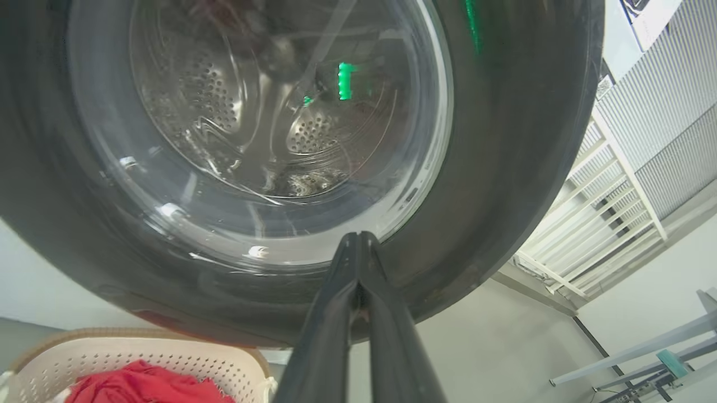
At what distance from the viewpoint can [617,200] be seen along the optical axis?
1.63 m

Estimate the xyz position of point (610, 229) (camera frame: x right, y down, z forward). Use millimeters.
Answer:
(1702, 108, 1766)

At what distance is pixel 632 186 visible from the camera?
61.76 inches

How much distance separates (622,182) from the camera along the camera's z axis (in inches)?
60.66

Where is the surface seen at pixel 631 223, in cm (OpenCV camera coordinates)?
(182.1, 6.9, 172.6)

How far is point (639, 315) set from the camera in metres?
1.76

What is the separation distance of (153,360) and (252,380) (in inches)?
6.14

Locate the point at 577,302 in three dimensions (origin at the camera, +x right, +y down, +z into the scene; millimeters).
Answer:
(1671, 684, 2009)

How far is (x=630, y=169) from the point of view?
151.2 cm

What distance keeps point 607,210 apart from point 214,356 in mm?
2229

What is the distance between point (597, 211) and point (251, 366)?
2.13 m

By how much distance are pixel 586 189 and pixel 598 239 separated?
1.582 ft

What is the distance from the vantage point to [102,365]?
349 mm

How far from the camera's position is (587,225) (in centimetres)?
173.7

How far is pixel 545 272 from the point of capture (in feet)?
6.18

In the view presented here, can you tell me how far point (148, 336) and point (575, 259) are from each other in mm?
2374

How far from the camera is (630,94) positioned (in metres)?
1.30
